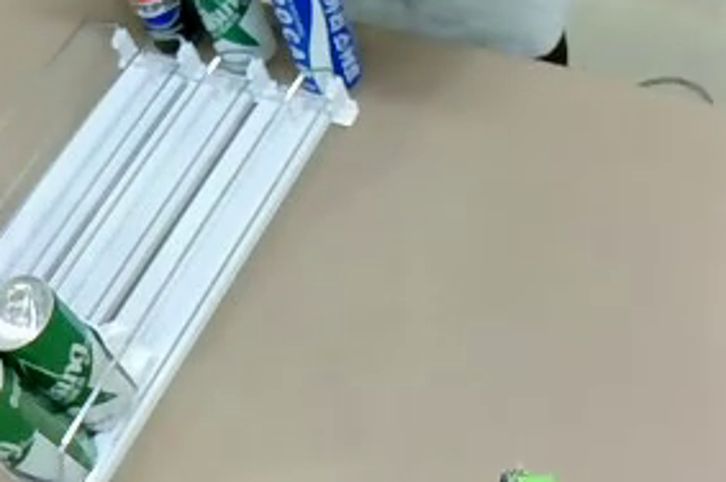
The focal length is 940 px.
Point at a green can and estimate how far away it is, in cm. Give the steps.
Location: (24, 321)
Edges: (27, 382), (85, 324)
Apparent span = sqrt((85 - 27)^2 + (382 - 324)^2) = 82 px
Physical span ≈ 5.1 cm
Distance from the camera = focal length * physical span / apparent span = 940 * 5.1 / 82 = 58.5 cm
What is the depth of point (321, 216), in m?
0.695
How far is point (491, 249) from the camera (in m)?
0.637
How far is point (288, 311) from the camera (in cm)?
65.7
